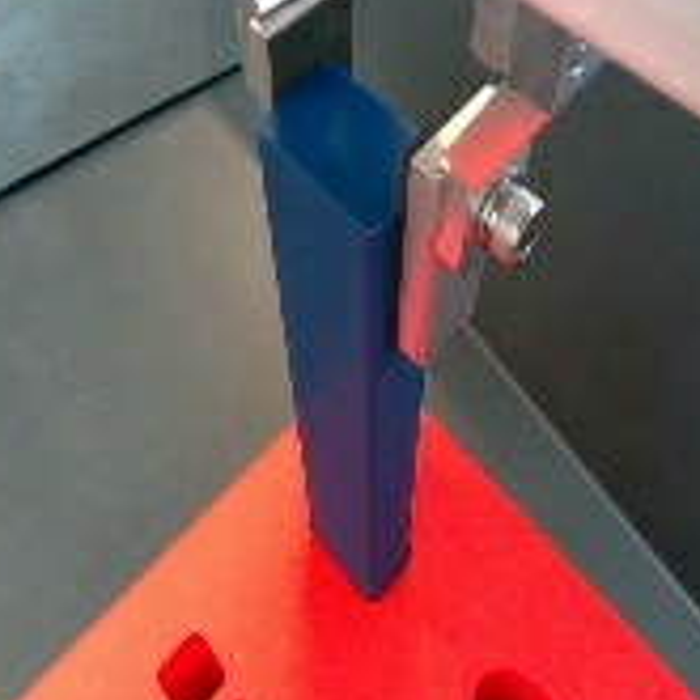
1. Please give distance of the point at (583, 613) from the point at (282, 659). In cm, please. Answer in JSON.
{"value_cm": 10.7}
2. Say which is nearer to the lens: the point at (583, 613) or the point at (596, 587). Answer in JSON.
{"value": "point at (583, 613)"}
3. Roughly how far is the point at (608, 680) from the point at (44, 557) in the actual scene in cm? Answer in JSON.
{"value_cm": 23.8}
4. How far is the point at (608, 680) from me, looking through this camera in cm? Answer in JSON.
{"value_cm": 22.3}
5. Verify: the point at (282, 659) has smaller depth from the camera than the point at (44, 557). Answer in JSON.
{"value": true}
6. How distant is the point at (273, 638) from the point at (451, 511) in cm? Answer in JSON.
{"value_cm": 7.6}
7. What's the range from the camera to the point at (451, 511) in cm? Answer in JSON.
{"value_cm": 25.3}
